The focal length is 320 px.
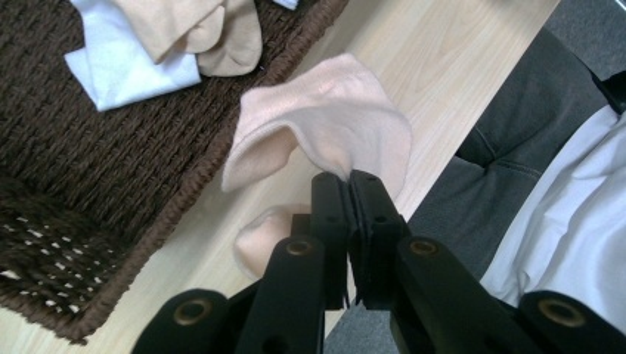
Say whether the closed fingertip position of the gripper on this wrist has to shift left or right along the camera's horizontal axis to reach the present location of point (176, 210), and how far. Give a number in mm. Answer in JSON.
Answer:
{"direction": "left", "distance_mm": 81}

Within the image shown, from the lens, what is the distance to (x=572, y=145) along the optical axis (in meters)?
0.418

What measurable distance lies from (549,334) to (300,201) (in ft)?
0.829

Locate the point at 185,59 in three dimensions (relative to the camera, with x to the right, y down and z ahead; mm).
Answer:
(-100, -92, 249)

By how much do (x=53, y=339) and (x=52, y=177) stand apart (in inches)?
5.51

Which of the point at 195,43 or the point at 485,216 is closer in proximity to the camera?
the point at 195,43

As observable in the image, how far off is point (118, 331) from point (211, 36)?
26.3cm

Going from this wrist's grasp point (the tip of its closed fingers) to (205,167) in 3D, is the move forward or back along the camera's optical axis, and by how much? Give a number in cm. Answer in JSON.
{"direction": "forward", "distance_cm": 5.6}

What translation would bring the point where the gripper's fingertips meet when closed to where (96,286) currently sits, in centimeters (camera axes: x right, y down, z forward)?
(-14.2, 6.0, 8.1)

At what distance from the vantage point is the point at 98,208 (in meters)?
0.264

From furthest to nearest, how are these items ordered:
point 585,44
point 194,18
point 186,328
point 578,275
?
point 585,44, point 578,275, point 194,18, point 186,328

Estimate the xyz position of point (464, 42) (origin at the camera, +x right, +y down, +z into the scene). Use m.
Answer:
(0.148, -0.133, 0.313)

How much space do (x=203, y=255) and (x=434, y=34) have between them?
0.300m

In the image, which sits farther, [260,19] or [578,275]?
[578,275]

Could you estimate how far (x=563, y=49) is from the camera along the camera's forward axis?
43.8cm

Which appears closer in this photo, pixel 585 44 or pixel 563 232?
pixel 563 232

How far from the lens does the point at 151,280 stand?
0.280 m

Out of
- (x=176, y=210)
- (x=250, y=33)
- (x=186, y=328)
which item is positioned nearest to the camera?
(x=186, y=328)

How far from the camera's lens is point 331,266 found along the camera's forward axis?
0.267ft

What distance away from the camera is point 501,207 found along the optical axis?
414mm

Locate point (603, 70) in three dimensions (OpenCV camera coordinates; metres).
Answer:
(1.011, -0.375, 1.111)

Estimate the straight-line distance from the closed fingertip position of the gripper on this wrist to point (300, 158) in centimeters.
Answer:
18.4

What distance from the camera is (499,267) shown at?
40.8cm

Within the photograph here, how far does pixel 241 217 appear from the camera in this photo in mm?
290

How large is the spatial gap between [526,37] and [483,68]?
0.192ft

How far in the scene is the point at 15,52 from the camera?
244mm

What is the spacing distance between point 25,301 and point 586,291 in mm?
501
